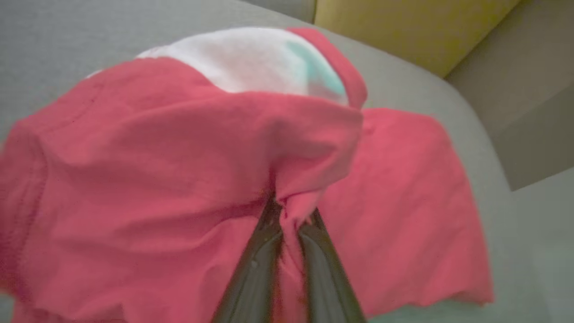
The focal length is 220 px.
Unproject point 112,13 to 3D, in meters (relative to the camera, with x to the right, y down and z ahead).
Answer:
(-0.177, -0.168, 0.212)

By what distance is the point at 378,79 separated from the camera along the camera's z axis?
0.284m

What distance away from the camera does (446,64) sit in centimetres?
44.3

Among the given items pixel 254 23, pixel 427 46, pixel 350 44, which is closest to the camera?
pixel 254 23

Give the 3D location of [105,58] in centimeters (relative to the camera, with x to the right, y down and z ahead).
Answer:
(-15.4, -10.3, 18.1)

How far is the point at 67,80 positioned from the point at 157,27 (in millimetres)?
102

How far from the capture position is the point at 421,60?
0.440 m

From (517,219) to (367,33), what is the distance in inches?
15.04

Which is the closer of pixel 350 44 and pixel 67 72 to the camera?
pixel 67 72

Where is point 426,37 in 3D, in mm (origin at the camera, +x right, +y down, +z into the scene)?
(259, -265, 400)

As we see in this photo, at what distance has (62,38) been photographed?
0.181 metres

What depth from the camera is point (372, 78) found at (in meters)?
0.280

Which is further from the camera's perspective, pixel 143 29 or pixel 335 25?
pixel 335 25

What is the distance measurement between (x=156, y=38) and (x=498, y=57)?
0.559 metres

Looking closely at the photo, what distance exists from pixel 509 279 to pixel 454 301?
0.081 metres

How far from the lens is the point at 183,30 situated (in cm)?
22.5

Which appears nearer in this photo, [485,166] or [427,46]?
[485,166]

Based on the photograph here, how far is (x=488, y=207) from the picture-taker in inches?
9.28

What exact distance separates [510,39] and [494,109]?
126mm

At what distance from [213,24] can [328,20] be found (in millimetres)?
304

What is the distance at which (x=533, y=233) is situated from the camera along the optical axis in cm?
24.3

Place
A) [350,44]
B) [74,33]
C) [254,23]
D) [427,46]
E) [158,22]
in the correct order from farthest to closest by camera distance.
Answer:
[427,46], [350,44], [254,23], [158,22], [74,33]

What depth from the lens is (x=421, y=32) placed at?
393mm
